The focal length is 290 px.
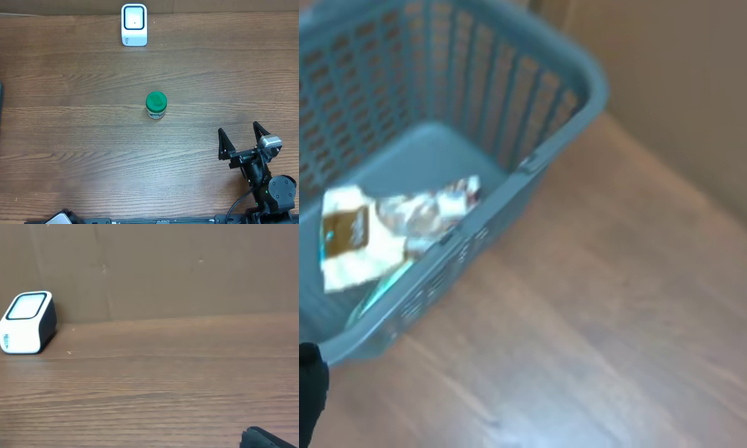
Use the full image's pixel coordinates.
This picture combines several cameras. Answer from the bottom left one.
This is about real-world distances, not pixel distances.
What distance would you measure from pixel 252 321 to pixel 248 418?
267 mm

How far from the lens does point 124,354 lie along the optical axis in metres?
0.514

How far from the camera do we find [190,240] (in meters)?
0.566

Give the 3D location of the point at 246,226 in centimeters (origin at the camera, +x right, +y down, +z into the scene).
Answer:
(16.7, -19.3, 54.6)

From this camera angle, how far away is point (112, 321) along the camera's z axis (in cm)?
64.6

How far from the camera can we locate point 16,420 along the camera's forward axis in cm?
37.6

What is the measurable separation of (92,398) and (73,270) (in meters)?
0.319

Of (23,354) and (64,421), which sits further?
(23,354)

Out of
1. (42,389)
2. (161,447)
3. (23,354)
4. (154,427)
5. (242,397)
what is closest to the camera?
(161,447)

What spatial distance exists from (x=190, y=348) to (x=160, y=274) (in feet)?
0.568

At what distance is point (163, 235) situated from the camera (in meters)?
0.565

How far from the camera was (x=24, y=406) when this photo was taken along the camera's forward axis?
40.1 cm

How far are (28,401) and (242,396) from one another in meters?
0.295

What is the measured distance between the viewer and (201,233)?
0.558m

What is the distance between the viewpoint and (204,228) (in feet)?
1.819

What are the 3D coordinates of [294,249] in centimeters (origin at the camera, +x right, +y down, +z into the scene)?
(24.9, -15.2, 55.8)

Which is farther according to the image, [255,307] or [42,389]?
[255,307]
